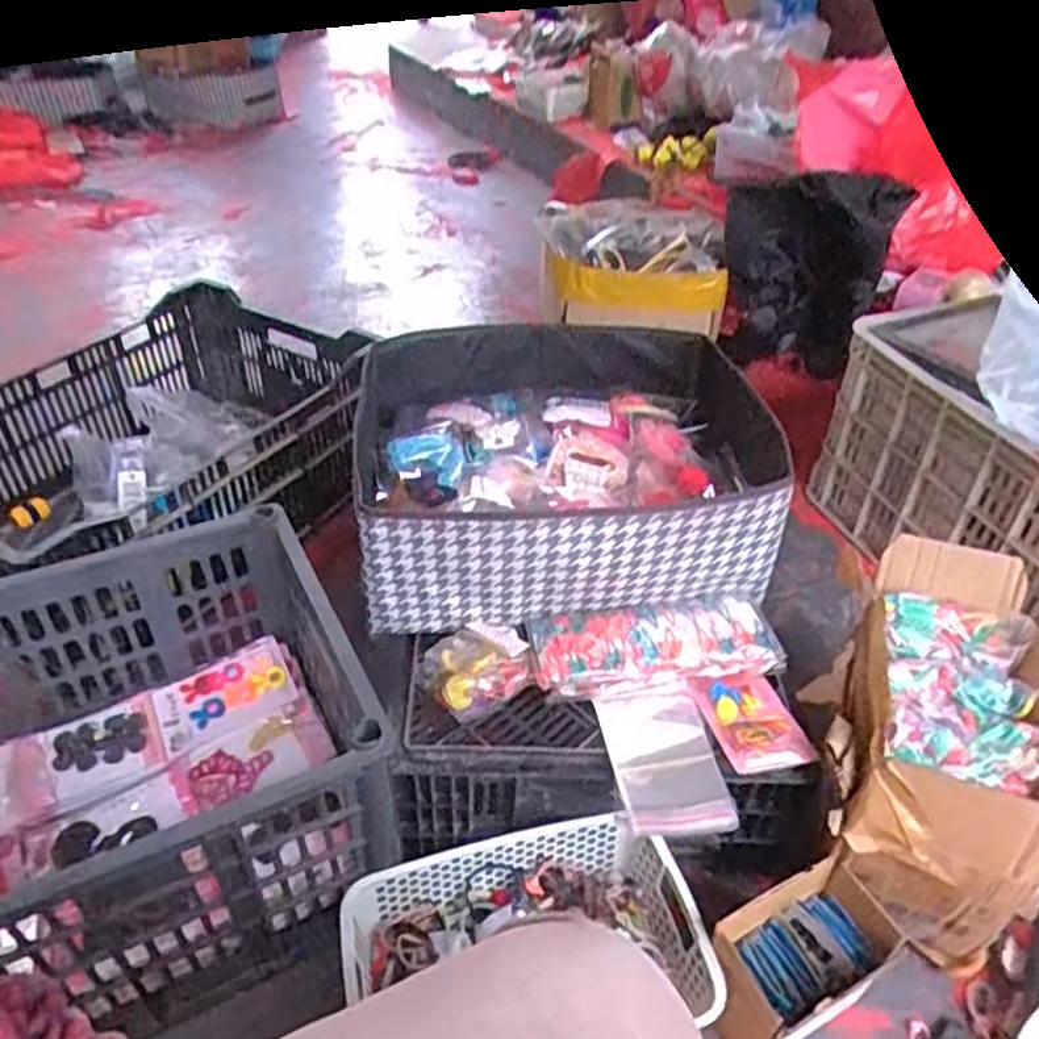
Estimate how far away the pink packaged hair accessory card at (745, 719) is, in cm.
74.4
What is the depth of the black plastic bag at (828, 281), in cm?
144.7
